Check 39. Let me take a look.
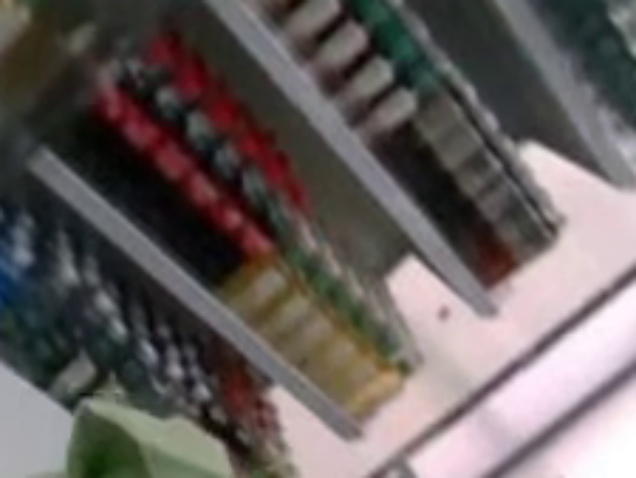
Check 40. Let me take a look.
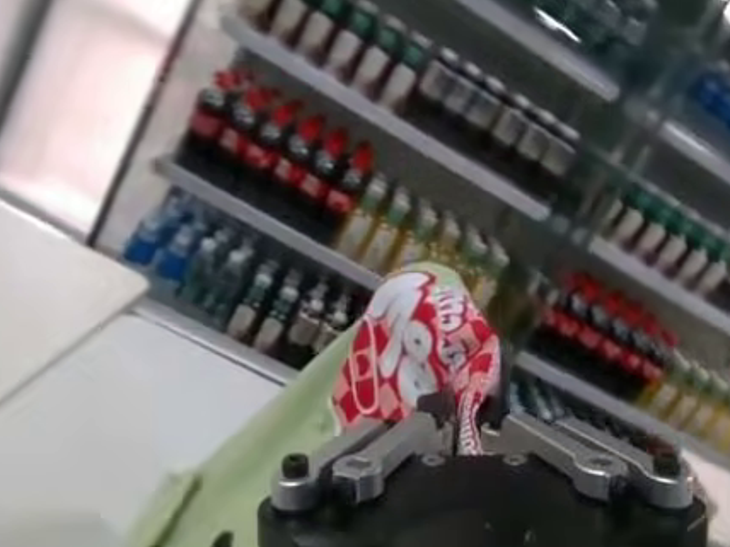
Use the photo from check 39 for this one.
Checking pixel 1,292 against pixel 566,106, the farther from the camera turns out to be pixel 566,106.
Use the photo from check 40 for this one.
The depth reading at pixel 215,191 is 1.38 m.
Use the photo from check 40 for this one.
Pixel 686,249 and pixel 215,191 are 1.23 m apart.
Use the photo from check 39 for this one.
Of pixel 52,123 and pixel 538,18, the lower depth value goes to pixel 52,123.
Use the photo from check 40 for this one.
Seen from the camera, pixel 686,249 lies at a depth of 1.44 m.
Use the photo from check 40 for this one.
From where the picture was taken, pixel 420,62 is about 1.33 m away.
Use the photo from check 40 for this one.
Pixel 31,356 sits 0.49 m from the camera.
